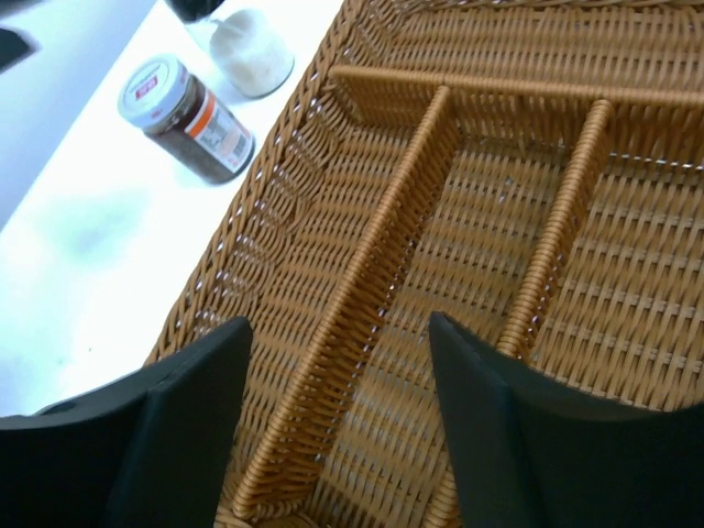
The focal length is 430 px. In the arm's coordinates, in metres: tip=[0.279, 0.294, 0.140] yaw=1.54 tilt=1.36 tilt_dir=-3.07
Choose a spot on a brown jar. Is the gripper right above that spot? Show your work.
Brown jar: pixel (188, 110)
Going straight down, the gripper lands at: (429, 384)
Gap right in the picture ≈ -0.147 m
Gap up in the picture ≈ 0.203 m
Picture right, in the arm's axes = (cos(yaw), sin(yaw)) = (cos(1.54), sin(1.54)) = (0.031, 1.000)
Picture up, in the arm's axes = (-sin(yaw), cos(yaw)) = (-1.000, 0.031)
Move = gap right × picture right + gap up × picture up = -0.147 × (0.031, 1.000) + 0.203 × (-1.000, 0.031) = (-0.208, -0.141) m
Target = tip + move = (0.279, 0.294) + (-0.208, -0.141) = (0.071, 0.153) m
Distance to move = √((-0.208)² + (-0.141)²) = 0.251 m
Lined up (within 0.02 m)? 0.251 ≥ 0.02, so no
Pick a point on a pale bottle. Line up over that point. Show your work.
Pale bottle: pixel (251, 50)
Going straight down, the gripper lands at: (429, 384)
Gap right in the picture ≈ -0.117 m
Gap up in the picture ≈ 0.283 m
Picture right, in the arm's axes = (cos(yaw), sin(yaw)) = (cos(1.54), sin(1.54)) = (0.031, 1.000)
Picture up, in the arm's axes = (-sin(yaw), cos(yaw)) = (-1.000, 0.031)
Move = gap right × picture right + gap up × picture up = -0.117 × (0.031, 1.000) + 0.283 × (-1.000, 0.031) = (-0.287, -0.108) m
Target = tip + move = (0.279, 0.294) + (-0.287, -0.108) = (-0.008, 0.186) m
Distance to move = √((-0.287)² + (-0.108)²) = 0.307 m
Already lined up (within 0.02 m)? 0.307 ≥ 0.02, so no
